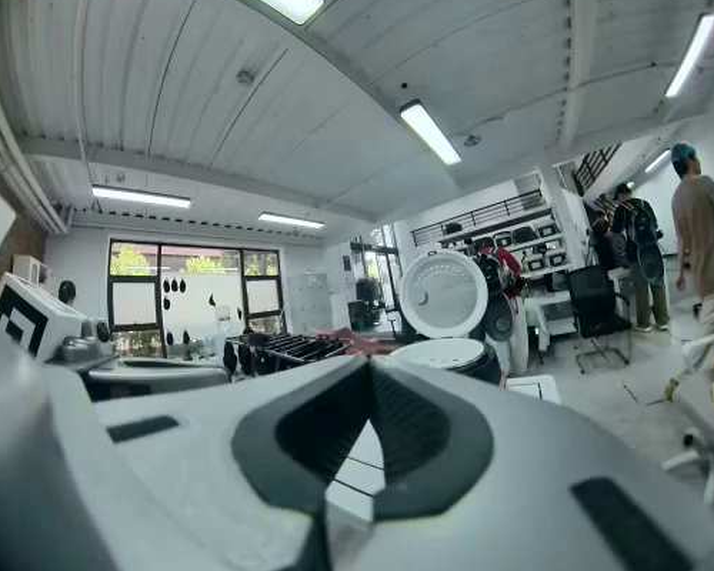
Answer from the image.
### Estimate how far from the lens point (x=386, y=233) is. Give it in centimetres.
471 centimetres.

### What depth does the camera see point (x=531, y=246) at, in centimetres?
247 centimetres.

### Checking: how far is point (x=549, y=319) from my camera right now, in centimetres?
242 centimetres.

### How far does the camera sit from point (x=436, y=143), in centimetres?
179 centimetres.

